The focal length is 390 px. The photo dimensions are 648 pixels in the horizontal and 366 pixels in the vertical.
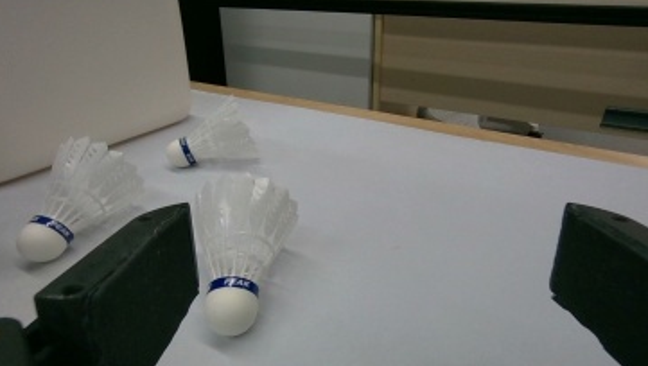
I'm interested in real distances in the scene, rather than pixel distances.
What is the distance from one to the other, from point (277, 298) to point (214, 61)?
1.50m

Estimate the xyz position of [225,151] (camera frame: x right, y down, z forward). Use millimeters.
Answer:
(-88, -28, 355)

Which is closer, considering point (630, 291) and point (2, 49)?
point (630, 291)

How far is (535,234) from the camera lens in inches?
10.16

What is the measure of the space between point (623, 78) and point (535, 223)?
1215 mm

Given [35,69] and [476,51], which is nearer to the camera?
[35,69]

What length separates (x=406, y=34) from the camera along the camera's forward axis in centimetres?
142.5

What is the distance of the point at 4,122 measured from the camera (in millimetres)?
324

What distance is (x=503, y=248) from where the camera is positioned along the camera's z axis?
246mm

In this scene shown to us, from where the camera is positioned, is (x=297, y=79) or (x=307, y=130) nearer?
(x=307, y=130)

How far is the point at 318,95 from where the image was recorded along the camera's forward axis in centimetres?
167.1

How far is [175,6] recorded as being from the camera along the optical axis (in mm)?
421

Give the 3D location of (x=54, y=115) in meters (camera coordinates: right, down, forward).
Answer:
(-0.237, -0.059, 0.353)

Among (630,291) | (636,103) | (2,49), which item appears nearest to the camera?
(630,291)

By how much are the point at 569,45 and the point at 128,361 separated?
1.45 m

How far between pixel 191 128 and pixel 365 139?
20.2cm

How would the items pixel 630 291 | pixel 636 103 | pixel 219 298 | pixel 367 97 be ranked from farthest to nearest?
pixel 367 97 → pixel 636 103 → pixel 219 298 → pixel 630 291

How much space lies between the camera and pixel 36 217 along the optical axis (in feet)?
0.80

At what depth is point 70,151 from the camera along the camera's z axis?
0.26m

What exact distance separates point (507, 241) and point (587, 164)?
0.17 metres

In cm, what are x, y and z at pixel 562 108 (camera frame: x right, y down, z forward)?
(79.4, -24.8, 126.6)

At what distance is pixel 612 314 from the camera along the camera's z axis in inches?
2.88

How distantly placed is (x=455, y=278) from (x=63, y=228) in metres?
0.24
